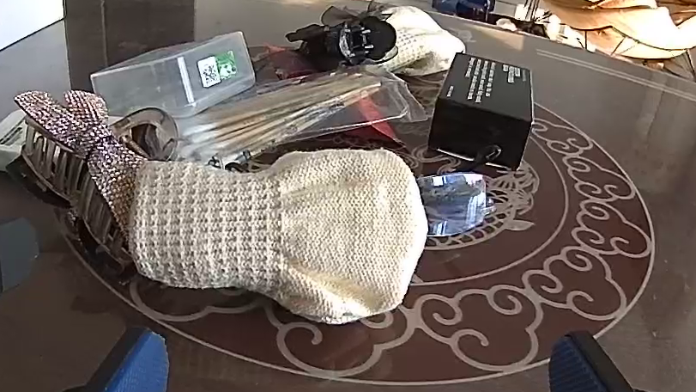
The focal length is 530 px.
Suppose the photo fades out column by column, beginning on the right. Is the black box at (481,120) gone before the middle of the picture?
yes
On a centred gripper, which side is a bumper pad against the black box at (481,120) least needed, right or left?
left
